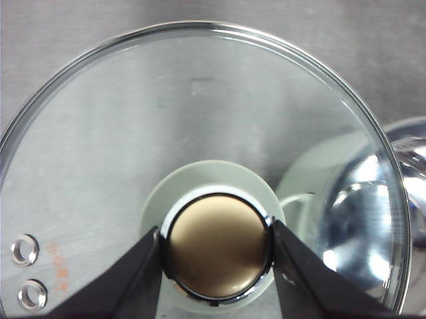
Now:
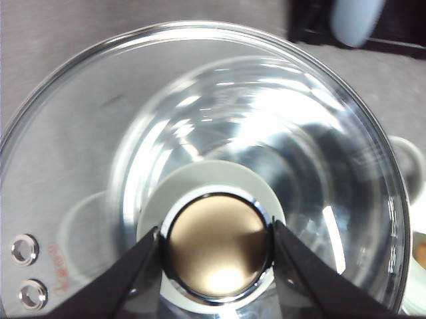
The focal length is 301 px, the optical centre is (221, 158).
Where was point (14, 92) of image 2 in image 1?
[203, 75]
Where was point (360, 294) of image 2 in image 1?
on the gripper
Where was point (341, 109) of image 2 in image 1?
out of view
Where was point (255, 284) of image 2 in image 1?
moved
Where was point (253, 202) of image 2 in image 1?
moved
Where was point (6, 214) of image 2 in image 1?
[161, 176]
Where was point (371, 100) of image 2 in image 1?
out of view
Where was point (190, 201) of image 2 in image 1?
moved
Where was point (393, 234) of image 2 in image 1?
out of view
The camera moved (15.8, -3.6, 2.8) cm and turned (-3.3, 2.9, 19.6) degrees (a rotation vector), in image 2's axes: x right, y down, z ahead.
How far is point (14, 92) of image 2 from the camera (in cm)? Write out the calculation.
In image 1: (203, 75)
Lens distortion: small
Without the rotation = (203, 75) rotated by (3.3, -2.9, -19.6) degrees = (157, 70)
Disparity in x = 157 - 14 = 143 px
Pixels from centre = 157 - 221 = -64 px
Depth = (focal length * move right - pixels from centre * move ahead) / disparity = (301 * 15.8 - (-64) * 2.8) / 143 = (4755.8 - (-179.2)) / 143 = 4935 / 143 = 34.5 cm
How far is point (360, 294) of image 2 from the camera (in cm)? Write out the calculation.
In image 1: it moves with the camera, so can't triangulate
Estimated depth: about 7.1 cm
